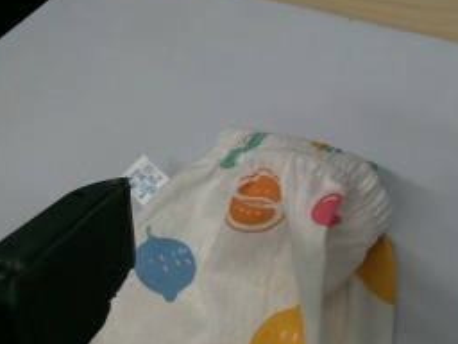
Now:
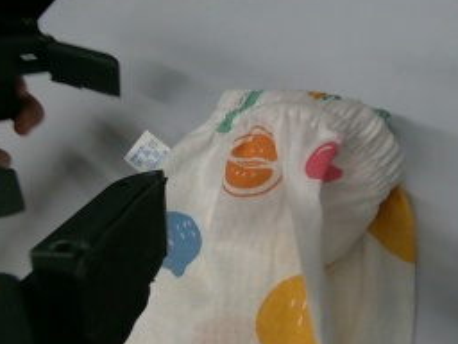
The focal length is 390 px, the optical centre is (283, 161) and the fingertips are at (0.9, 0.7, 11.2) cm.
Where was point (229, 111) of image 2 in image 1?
[233, 149]
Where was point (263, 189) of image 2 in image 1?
[265, 226]
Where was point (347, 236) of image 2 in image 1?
[337, 276]
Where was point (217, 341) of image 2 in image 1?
out of view
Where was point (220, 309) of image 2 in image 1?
[215, 336]
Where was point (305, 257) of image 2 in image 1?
[305, 293]
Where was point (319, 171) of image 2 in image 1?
[325, 218]
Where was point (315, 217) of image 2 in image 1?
[319, 259]
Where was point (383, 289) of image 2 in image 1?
[366, 327]
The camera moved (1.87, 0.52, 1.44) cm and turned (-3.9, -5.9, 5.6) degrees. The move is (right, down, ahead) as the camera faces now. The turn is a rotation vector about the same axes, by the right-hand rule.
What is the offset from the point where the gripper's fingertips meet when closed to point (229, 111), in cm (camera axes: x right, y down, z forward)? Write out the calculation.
Same point in image 1: (233, 149)
Lens distortion: small
Without the rotation = (233, 149) rotated by (3.9, 5.9, -5.6) degrees = (271, 126)
Parallax in x = 271 - 229 = 42 px
Pixels from centre = 271 - 283 = -12 px
Depth = (focal length * move right - pixels from centre * move ahead) / parallax = (390 * 1.87 - (-12) * 1.44) / 42 = (729.3 - (-17.28)) / 42 = 746.58 / 42 = 17.8 cm
Right of the camera = (x - centre x) * depth / focal length = (229 - 283) * 17.8 / 390 = -2.5 cm
Down from the camera = (y - centre y) * depth / focal length = (111 - 161) * 17.8 / 390 = -2.3 cm
From the fingertips = (right, down, depth) - fingertips = (-2.5, -2.3, 17.8) - (0.9, 0.7, 11.2) = (-3.4, -3.0, 6.6) cm
Between the fingers? no
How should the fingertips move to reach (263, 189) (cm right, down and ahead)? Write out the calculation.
Same point in image 1: (265, 226)
Lens distortion: small
Without the rotation = (265, 226) rotated by (3.9, 5.9, -5.6) degrees = (310, 199)
Parallax in x = 310 - 263 = 47 px
Pixels from centre = 310 - 283 = 27 px
Depth = (focal length * move right - pixels from centre * move ahead) / parallax = (390 * 1.87 - 27 * 1.44) / 47 = (729.3 - 38.88) / 47 = 690.42 / 47 = 14.7 cm
Right of the camera = (x - centre x) * depth / focal length = (263 - 283) * 14.7 / 390 = -0.8 cm
Down from the camera = (y - centre y) * depth / focal length = (189 - 161) * 14.7 / 390 = 1.1 cm
From the fingertips = (right, down, depth) - fingertips = (-0.8, 1.1, 14.7) - (0.9, 0.7, 11.2) = (-1.7, 0.4, 3.5) cm
Between the fingers? no
